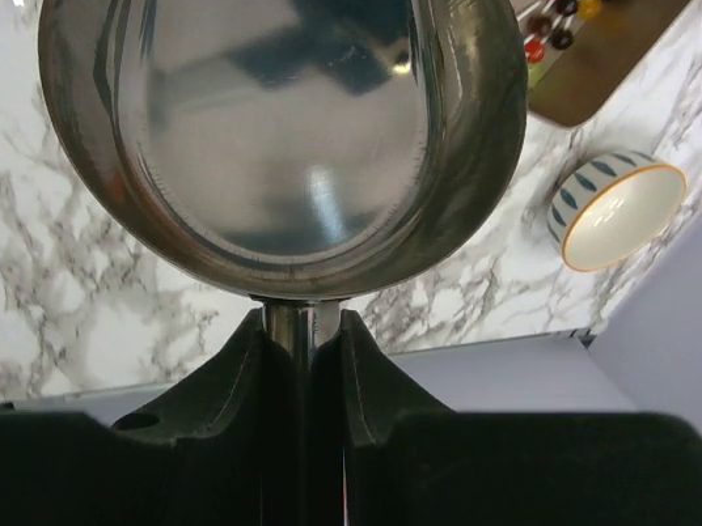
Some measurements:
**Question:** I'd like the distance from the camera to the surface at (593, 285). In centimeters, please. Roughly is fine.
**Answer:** 61 centimeters

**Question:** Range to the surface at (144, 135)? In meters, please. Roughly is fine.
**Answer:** 0.13 meters

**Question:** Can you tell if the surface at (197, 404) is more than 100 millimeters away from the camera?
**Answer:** no

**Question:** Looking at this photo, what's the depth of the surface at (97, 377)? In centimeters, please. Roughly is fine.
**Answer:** 43 centimeters

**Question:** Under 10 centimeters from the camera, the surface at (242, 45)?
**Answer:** no

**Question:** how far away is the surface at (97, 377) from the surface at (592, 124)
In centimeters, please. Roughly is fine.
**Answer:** 46 centimeters

